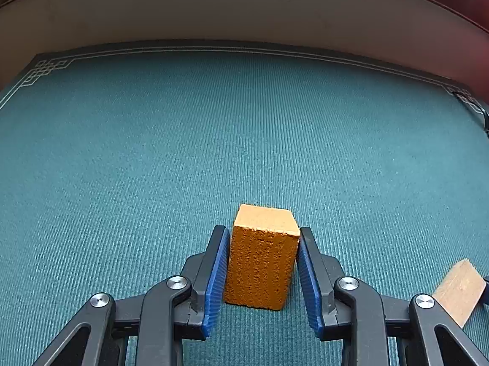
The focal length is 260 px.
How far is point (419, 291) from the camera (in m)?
0.118
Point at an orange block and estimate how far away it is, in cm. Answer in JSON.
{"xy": [262, 255], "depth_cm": 10.6}
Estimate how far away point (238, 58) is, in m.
0.277
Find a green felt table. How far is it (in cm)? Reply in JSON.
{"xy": [260, 133], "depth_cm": 19.4}
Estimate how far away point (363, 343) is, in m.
0.051
